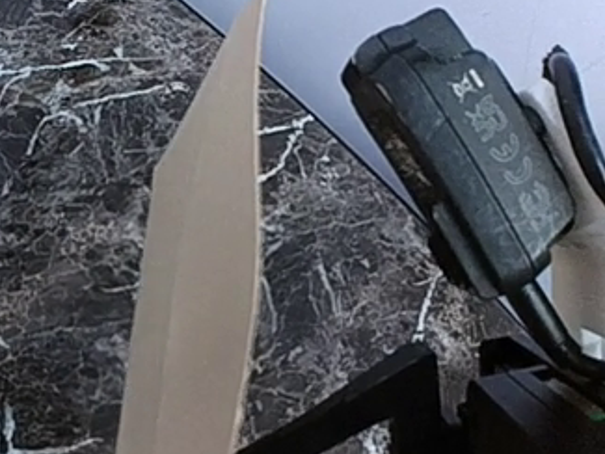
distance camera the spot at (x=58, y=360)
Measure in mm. roughly 301 millimeters
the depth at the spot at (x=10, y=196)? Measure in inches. roughly 14 inches
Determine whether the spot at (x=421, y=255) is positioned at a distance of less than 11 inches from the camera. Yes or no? no
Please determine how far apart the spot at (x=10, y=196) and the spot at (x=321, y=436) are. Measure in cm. roughly 26 centimeters
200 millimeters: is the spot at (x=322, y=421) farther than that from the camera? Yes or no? no
